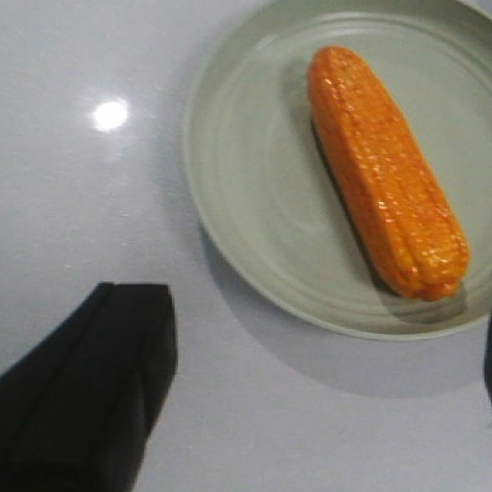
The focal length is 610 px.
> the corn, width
~4.1 cm
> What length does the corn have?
~13.4 cm
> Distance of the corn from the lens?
~26.7 cm
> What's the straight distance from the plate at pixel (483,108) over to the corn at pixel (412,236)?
~11.1 cm
